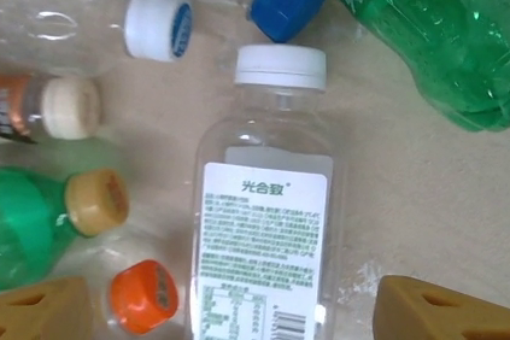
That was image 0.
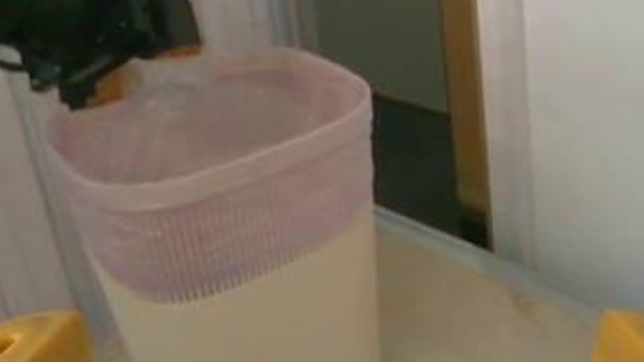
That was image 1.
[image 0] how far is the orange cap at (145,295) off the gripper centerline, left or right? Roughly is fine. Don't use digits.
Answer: Left by four centimetres
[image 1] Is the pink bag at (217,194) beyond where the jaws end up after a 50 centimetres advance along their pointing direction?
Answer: No
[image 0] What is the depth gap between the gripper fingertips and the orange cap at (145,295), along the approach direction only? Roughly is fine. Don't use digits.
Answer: Nine centimetres
